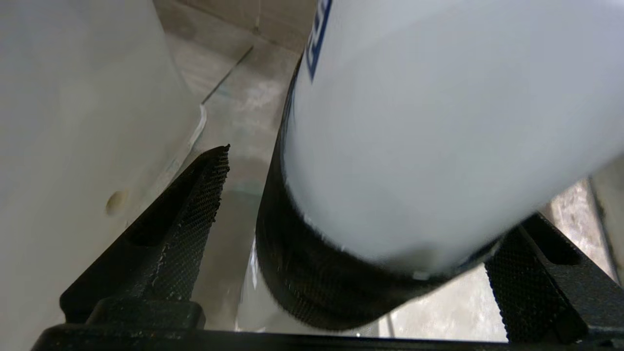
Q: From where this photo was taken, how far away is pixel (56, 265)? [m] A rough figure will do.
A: 0.16 meters
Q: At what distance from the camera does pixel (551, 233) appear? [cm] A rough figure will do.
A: 8 centimeters
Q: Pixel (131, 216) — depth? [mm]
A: 215 millimeters
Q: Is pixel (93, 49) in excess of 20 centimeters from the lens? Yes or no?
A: No
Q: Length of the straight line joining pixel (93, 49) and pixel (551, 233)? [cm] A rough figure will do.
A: 19 centimeters
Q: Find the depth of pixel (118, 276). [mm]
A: 67 millimeters
